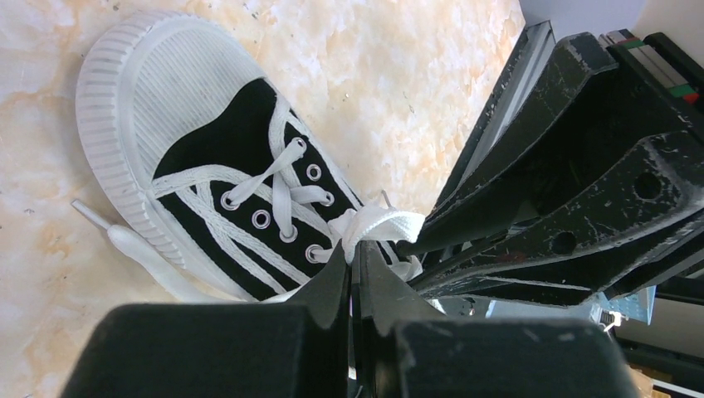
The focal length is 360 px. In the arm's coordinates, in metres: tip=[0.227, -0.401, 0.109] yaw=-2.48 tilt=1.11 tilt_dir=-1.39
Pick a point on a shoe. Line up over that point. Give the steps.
Shoe: pixel (223, 184)
Spot straight below the gripper: (317, 242)
Error right in the image ≈ -0.038 m
Error up in the image ≈ 0.026 m
Image right, in the arm's axes = (cos(yaw), sin(yaw)) = (cos(-2.48), sin(-2.48)) = (-0.789, -0.614)
Image up, in the arm's axes = (-sin(yaw), cos(yaw)) = (0.614, -0.789)
Move = error right × image right + error up × image up = -0.038 × (-0.789, -0.614) + 0.026 × (0.614, -0.789) = (0.046, 0.003) m
Goal = tip + move = (0.227, -0.401) + (0.046, 0.003) = (0.273, -0.398) m
Length of the move = √(0.046² + 0.003²) = 0.046 m
Lined up before the move (within 0.02 m)? 0.046 ≥ 0.02, so no
